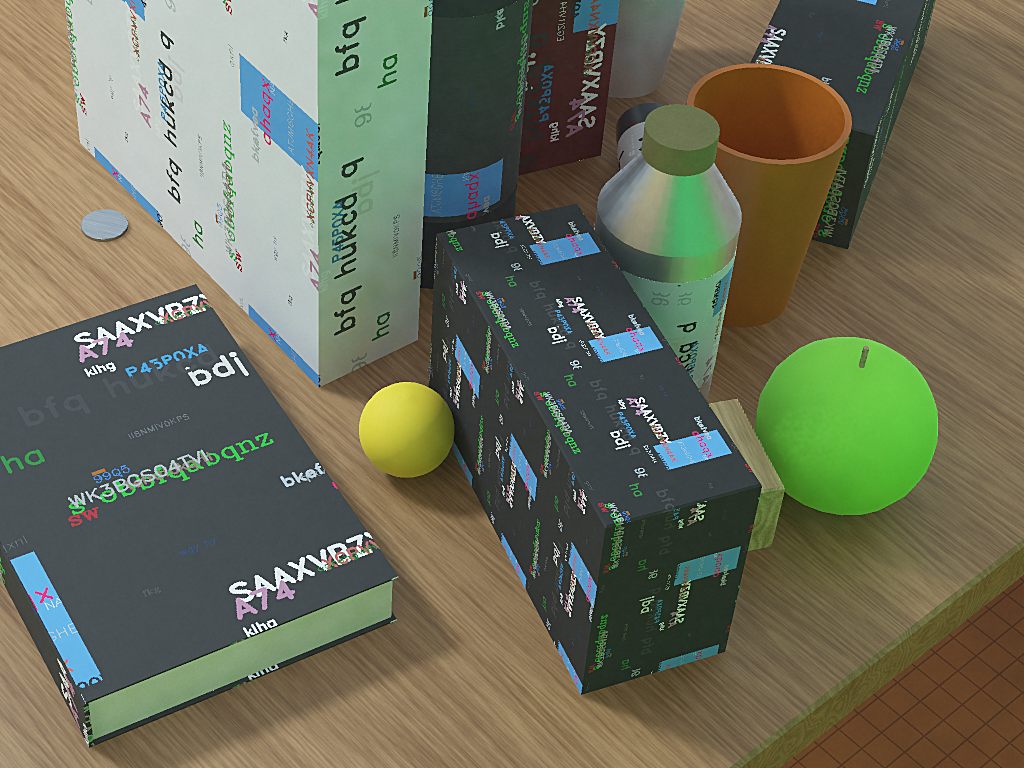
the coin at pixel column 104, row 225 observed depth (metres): 0.949
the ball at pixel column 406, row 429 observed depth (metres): 0.822
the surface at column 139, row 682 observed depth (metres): 0.738
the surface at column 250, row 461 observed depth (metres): 0.814
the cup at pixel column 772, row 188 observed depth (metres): 0.860
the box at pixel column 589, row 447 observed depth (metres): 0.733
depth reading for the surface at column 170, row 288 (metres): 0.924
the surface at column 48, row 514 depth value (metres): 0.787
